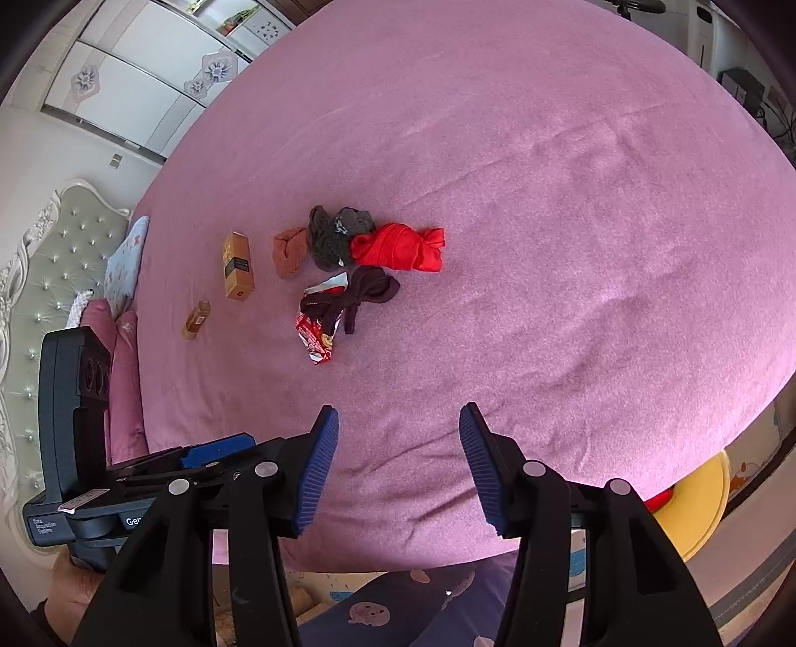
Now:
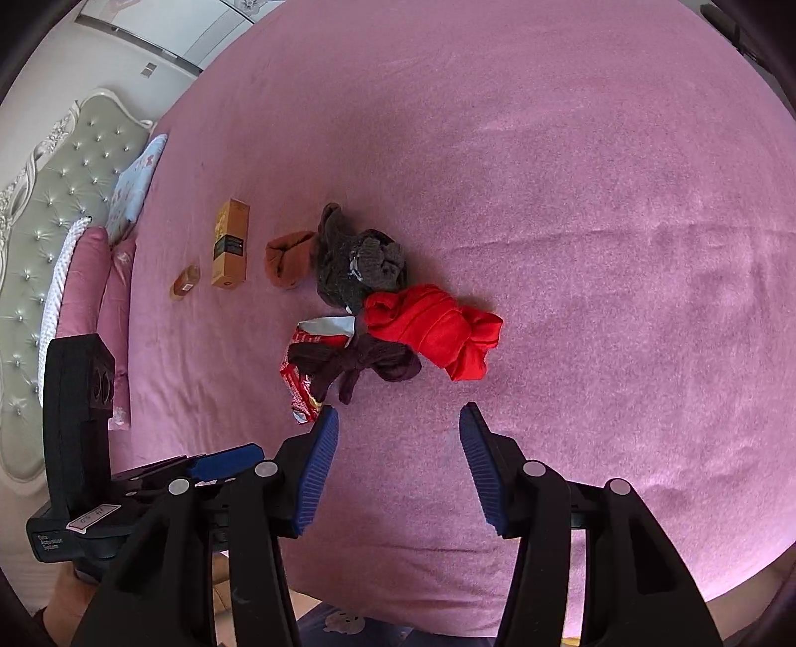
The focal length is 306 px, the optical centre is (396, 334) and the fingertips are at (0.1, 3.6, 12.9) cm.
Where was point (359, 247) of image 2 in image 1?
[340, 214]
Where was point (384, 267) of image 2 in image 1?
[359, 220]
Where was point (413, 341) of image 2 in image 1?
[387, 255]
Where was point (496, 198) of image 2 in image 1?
[423, 169]
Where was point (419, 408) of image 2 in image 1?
[406, 312]
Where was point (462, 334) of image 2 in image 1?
[418, 240]
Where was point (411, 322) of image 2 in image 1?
[383, 243]
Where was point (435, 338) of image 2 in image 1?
[400, 246]
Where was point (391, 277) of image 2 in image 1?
[365, 227]
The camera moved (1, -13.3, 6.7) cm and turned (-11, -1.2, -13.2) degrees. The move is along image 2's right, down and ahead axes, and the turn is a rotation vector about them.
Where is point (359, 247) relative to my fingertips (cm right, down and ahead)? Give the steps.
In image 1: (340, 214)
Lens distortion: too large to triangulate
Estimated depth ≈ 21.0 cm
Right of the camera ≈ -2.6 cm
Down from the camera ≈ -6.2 cm
Offset = (right, down, depth) - fingertips = (-2.6, -6.2, 21.0) - (0.1, 3.6, 12.9) = (-2.7, -9.8, 8.1) cm
Would the fingertips close on that exact spot? no
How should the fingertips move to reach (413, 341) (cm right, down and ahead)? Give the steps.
In image 1: (387, 255)
Lens distortion: small
Corrected for the turn = (387, 255) rotated by (11, 1.2, 13.2) degrees = (420, 190)
Parallax in y = 190 - 341 = -151 px
Pixels from centre = 190 - 334 = -144 px
Depth = (focal length * move down - pixels from centre * move ahead) / parallax = (306 * (-13.3) - (-144) * 6.7) / (-151) = (-4069.8 - (-964.8)) / (-151) = -3105 / (-151) = 20.6 cm
Right of the camera = (x - centre x) * depth / focal length = (413 - 396) * 20.6 / 306 = 1.1 cm
Down from the camera = (y - centre y) * depth / focal length = (341 - 334) * 20.6 / 306 = 0.5 cm
Offset = (right, down, depth) - fingertips = (1.1, 0.5, 20.6) - (0.1, 3.6, 12.9) = (1.0, -3.1, 7.7) cm
Would the fingertips close on that exact spot? no
